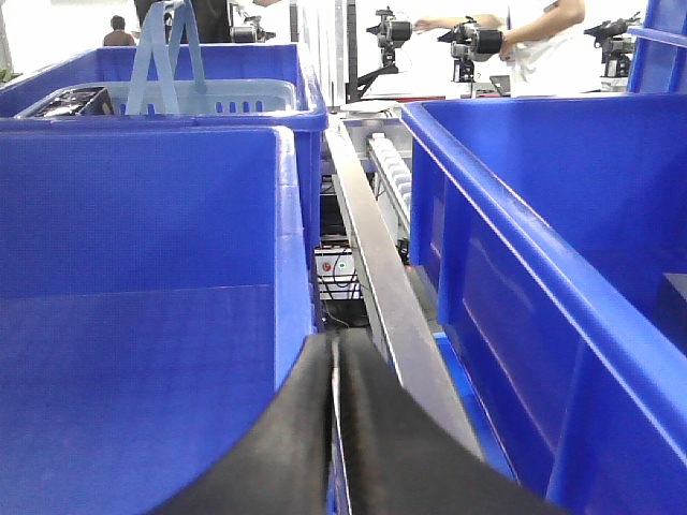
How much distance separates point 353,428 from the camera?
0.274ft

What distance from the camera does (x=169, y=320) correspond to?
0.458 meters

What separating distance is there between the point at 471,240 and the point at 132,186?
0.923ft

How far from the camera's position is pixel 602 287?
213mm

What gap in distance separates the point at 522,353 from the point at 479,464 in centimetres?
25.8

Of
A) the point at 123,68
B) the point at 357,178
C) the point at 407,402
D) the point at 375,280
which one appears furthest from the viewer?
the point at 123,68

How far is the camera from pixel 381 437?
76 mm

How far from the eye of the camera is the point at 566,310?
217 mm

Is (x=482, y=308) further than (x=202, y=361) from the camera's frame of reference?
No

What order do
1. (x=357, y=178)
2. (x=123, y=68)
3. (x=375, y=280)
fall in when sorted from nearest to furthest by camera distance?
1. (x=375, y=280)
2. (x=357, y=178)
3. (x=123, y=68)

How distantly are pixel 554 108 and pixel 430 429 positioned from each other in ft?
1.594

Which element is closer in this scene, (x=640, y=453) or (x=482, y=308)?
(x=640, y=453)

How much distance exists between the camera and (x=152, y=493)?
1.019 feet

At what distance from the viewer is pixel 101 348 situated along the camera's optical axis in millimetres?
429

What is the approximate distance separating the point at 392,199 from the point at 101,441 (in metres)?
0.536

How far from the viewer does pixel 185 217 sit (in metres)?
0.467

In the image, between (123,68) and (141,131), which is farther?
(123,68)

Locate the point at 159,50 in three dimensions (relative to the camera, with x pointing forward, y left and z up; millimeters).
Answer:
(464, 148, 160)

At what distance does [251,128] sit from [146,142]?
0.086 m

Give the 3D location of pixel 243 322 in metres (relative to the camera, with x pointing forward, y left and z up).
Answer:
(0.455, 0.074, -0.076)

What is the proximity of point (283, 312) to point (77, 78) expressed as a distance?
659mm

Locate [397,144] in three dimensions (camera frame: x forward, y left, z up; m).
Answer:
(1.000, -0.128, 0.170)

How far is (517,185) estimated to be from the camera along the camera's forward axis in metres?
0.526
